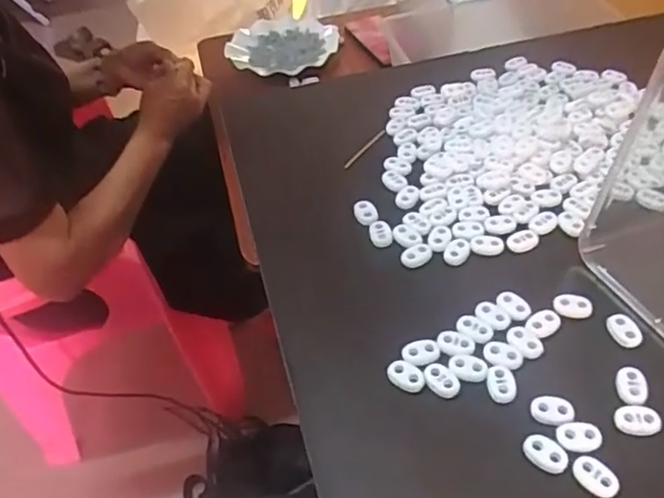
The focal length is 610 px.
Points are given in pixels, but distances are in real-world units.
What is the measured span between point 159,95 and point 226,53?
0.23 m

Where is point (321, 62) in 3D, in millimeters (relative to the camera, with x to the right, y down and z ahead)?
(-17, -325, 1063)

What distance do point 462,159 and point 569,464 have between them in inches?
9.60

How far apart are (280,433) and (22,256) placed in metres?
0.58

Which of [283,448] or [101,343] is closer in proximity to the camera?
[101,343]

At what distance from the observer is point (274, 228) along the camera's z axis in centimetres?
101.6

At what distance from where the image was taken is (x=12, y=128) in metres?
0.70

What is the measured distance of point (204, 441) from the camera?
3.747ft

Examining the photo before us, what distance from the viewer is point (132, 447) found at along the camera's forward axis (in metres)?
1.14

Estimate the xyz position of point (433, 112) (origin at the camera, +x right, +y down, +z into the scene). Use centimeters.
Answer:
(8.8, -11.8, 52.6)

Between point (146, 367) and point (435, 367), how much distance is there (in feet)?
2.60

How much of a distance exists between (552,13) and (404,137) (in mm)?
537

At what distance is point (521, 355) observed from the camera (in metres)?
0.36

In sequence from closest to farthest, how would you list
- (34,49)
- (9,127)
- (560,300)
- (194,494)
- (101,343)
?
1. (560,300)
2. (9,127)
3. (34,49)
4. (101,343)
5. (194,494)

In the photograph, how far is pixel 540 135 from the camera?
18.87 inches

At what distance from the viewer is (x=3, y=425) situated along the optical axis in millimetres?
1052

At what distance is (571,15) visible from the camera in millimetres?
910

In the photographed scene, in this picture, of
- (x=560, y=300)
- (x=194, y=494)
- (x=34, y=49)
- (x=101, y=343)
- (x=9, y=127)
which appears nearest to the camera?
(x=560, y=300)

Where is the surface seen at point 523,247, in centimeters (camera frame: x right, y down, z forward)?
(13.3, -0.1, 42.1)

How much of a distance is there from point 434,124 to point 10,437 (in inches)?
36.93

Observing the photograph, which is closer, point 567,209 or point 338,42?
point 567,209

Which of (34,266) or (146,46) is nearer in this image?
(34,266)

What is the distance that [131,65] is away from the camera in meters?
0.94
